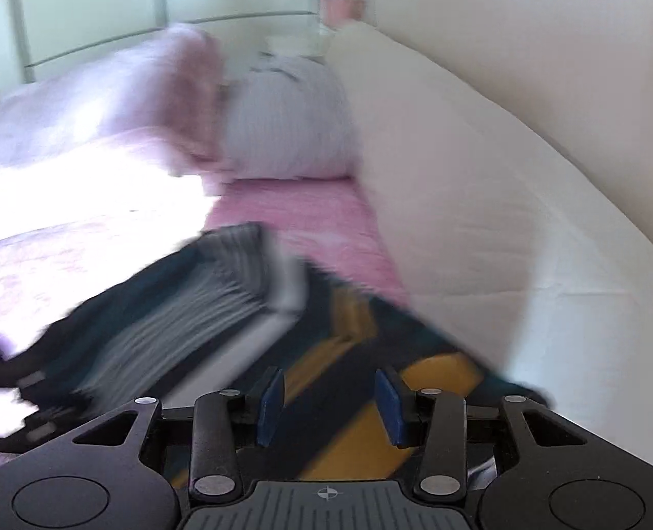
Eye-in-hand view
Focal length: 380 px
Could you estimate how far point column 123, row 446 is from the camera in cm? Round it. -> 6
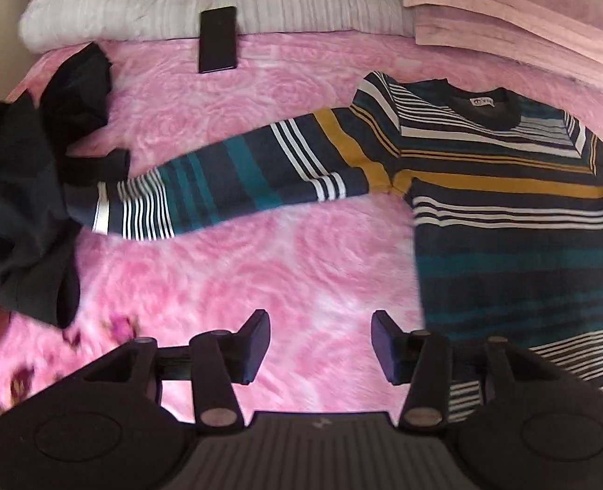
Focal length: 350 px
Could you estimate how far point column 199, row 233 is from the camera in cm? Round it. -> 41
